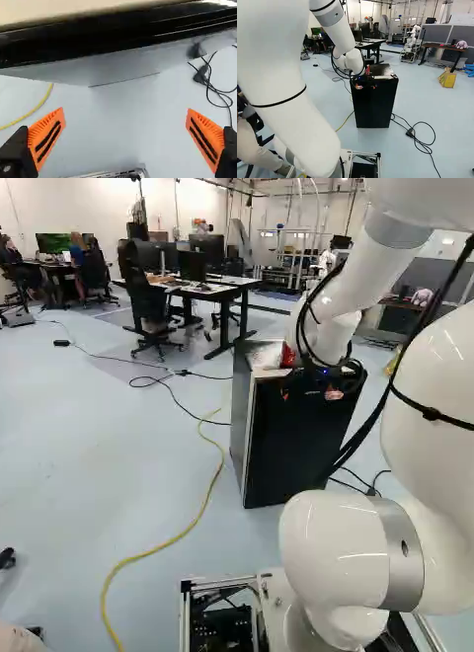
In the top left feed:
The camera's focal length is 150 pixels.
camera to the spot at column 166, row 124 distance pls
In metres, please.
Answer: 0.974 metres
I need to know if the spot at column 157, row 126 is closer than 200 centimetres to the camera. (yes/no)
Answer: yes
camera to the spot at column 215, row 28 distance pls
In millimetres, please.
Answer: 185 millimetres
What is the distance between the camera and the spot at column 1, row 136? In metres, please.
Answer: 0.923 metres
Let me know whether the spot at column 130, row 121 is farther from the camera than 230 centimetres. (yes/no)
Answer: no
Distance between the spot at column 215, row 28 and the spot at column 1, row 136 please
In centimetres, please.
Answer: 113.9 centimetres
